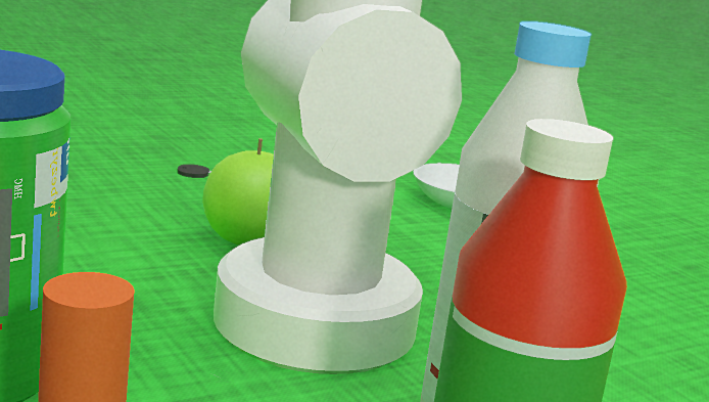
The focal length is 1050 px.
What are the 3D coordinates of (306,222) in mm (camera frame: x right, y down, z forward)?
(-24, 11, 526)

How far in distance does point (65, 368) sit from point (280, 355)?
0.167 meters

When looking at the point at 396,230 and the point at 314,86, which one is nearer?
the point at 314,86

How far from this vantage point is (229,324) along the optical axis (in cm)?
54.0

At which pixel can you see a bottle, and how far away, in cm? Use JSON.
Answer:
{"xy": [535, 297], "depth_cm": 34.9}

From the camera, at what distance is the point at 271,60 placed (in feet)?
1.690

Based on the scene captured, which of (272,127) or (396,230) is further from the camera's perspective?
(272,127)

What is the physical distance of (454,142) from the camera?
3.310ft

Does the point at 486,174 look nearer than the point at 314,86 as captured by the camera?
Yes

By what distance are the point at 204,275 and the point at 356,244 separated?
0.133 metres

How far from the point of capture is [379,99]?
19.42 inches

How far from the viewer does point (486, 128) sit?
0.443m

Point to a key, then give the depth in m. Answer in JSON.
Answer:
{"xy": [193, 171], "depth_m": 0.806}

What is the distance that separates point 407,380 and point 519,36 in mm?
193

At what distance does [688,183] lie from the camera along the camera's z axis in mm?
977

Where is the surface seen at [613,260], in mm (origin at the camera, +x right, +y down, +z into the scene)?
(90, 21, 362)

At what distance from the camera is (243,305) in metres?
0.529

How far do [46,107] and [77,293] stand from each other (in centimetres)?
9.5

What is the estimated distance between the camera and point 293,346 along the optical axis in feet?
1.709
